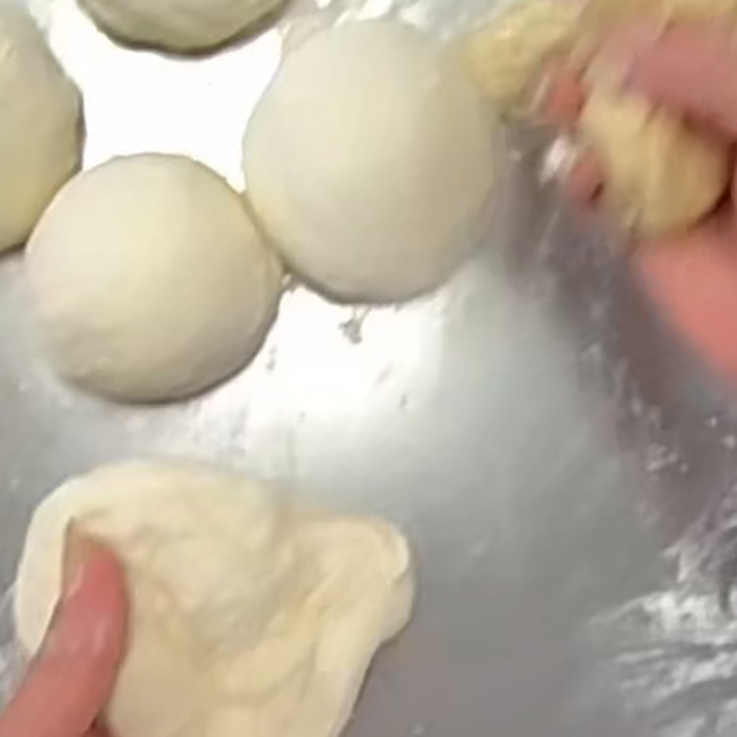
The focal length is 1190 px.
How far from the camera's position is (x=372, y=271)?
394 millimetres

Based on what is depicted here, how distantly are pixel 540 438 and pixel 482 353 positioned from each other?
38 mm

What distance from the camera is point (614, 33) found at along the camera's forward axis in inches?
11.86

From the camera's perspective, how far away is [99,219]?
1.182 feet

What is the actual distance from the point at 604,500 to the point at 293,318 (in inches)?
5.19

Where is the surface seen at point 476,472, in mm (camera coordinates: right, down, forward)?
(39, 38, 433)

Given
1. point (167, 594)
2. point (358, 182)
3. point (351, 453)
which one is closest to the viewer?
point (167, 594)

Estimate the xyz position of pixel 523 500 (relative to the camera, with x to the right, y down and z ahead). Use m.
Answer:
(0.056, 0.048, 0.434)

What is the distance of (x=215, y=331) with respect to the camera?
38.4 cm

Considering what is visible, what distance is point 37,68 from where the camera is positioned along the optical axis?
1.248 ft

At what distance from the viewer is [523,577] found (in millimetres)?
434

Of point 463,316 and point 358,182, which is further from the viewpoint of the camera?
point 463,316

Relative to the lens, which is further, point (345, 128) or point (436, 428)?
point (436, 428)

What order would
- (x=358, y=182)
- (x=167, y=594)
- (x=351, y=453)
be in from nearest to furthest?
(x=167, y=594) → (x=358, y=182) → (x=351, y=453)

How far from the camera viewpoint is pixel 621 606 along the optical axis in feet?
1.442

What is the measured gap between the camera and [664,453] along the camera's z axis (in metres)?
0.441

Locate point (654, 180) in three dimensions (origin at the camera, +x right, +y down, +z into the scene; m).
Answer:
(0.075, -0.049, 0.312)

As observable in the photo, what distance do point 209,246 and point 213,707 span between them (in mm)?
138

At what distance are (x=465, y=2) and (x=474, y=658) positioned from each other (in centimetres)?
23.9

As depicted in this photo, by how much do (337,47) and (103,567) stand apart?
172 mm

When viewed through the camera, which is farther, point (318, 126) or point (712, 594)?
point (712, 594)

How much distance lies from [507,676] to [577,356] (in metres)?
0.118

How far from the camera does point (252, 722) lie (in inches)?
13.68
